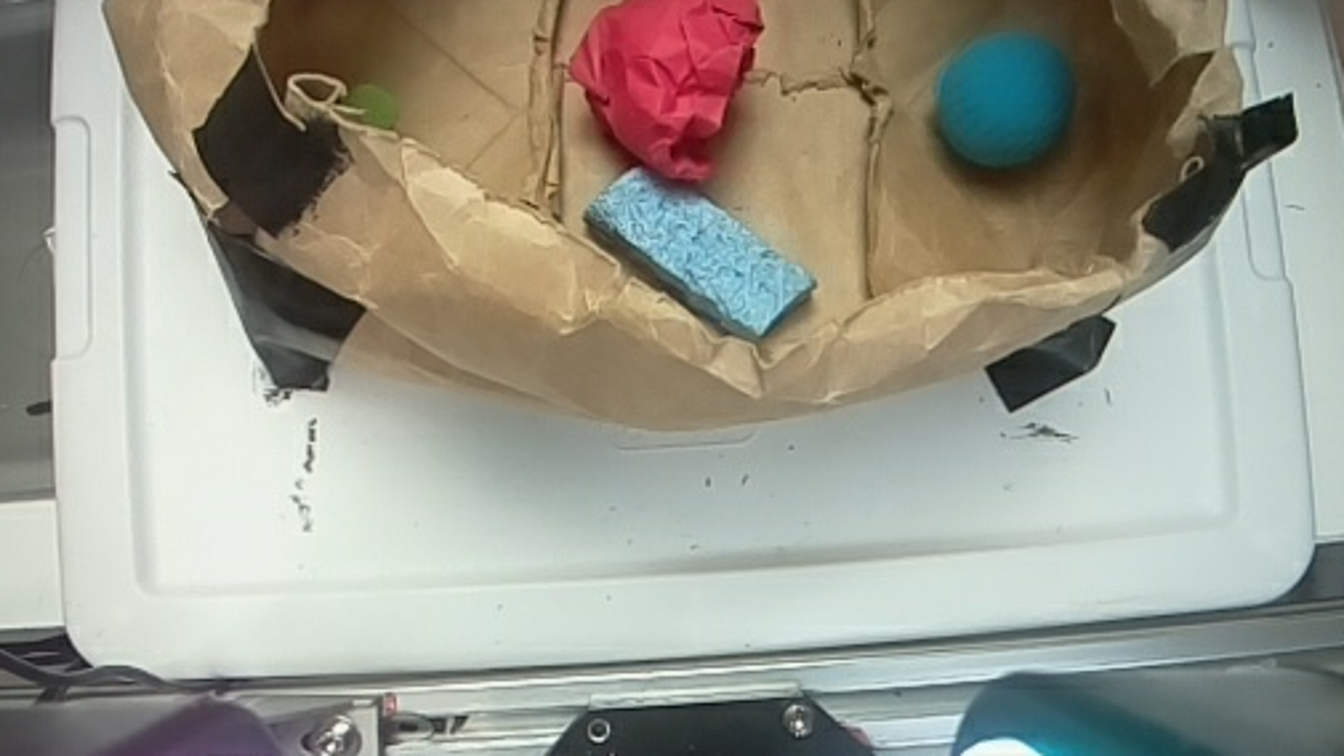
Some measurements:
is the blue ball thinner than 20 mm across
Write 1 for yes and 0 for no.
0
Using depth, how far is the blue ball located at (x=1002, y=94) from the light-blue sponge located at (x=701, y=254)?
The blue ball located at (x=1002, y=94) and the light-blue sponge located at (x=701, y=254) are 99 mm apart.
